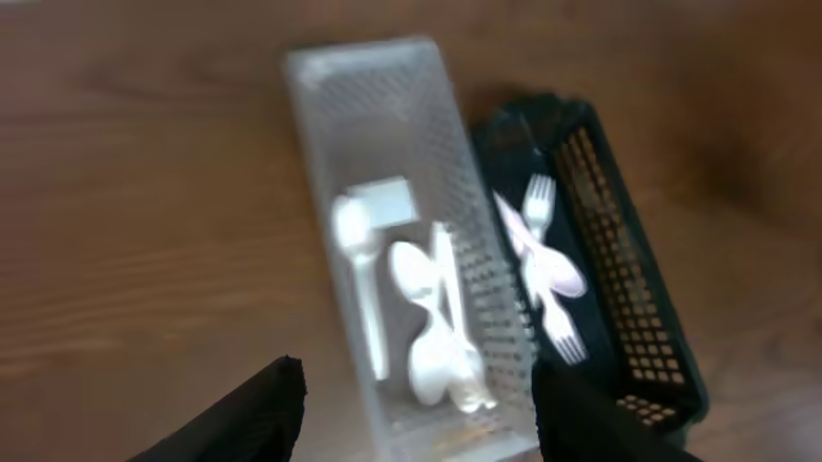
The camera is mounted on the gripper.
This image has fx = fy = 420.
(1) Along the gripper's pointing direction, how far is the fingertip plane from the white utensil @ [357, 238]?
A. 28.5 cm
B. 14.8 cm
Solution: A
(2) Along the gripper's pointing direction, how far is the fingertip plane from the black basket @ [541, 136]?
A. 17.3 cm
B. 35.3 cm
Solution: B
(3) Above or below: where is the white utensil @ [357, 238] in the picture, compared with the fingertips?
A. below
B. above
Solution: B
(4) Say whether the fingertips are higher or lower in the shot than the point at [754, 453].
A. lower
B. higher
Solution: B
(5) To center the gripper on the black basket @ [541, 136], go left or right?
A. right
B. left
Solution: A
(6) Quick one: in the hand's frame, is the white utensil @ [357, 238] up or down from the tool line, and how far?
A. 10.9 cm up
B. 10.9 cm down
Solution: B
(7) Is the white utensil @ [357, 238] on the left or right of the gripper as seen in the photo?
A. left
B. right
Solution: A
